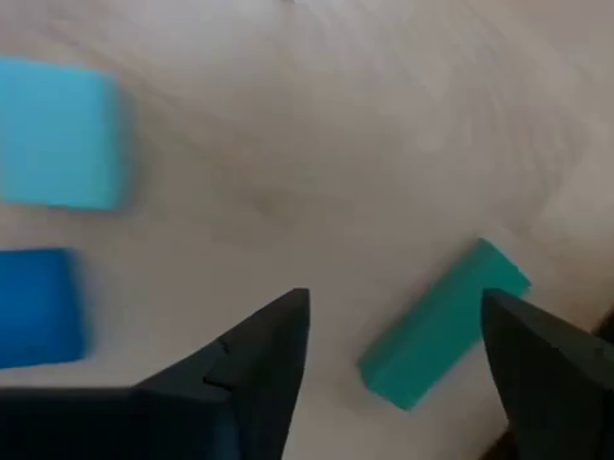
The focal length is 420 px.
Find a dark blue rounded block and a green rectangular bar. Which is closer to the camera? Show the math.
Dark blue rounded block: at (15, 307), depth ~ 12.2 cm
Green rectangular bar: at (443, 323), depth ~ 16.5 cm
Depths: 12.2 < 16.5
Answer: dark blue rounded block
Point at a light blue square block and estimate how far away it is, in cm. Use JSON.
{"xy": [54, 132], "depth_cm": 10.7}
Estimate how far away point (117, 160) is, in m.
0.120
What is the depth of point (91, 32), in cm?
11.5
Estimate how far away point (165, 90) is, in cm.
12.4
